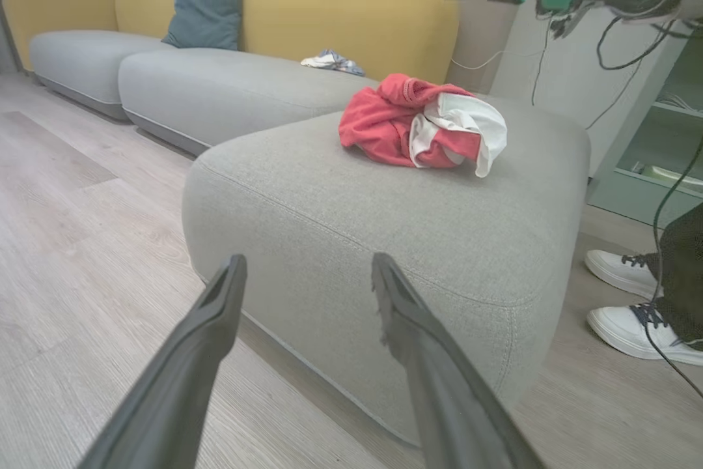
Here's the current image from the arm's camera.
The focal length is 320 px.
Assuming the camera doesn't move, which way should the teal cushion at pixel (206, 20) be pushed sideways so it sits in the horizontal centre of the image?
right
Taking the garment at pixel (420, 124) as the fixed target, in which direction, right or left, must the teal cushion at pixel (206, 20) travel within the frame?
right
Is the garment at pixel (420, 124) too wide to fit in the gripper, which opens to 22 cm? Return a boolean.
false
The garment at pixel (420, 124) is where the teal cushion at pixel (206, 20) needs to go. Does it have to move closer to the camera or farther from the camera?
closer
